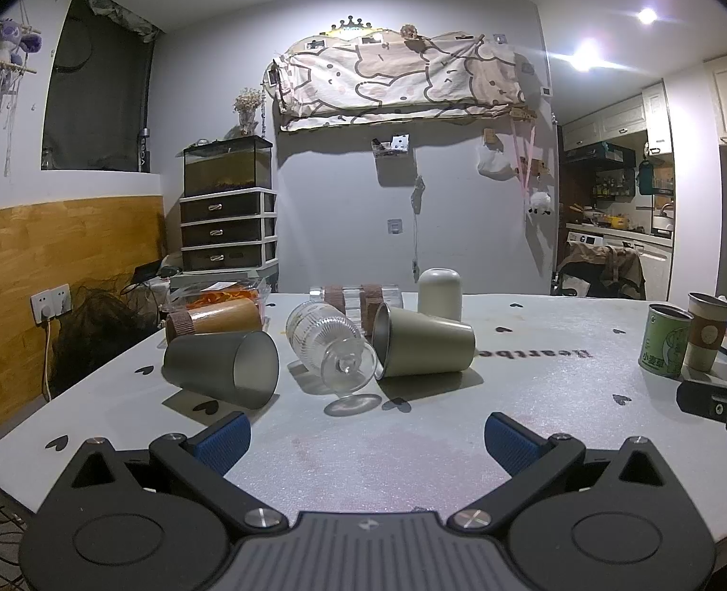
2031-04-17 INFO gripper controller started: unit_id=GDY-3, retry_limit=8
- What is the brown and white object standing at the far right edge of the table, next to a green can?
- Cup
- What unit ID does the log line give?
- The unit ID is GDY-3.
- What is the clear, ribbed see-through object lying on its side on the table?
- A clear glass
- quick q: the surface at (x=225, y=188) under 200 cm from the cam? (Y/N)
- Y
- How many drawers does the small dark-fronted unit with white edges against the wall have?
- It has three drawers.
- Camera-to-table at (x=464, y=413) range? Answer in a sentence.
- It's 30.7 cm away.
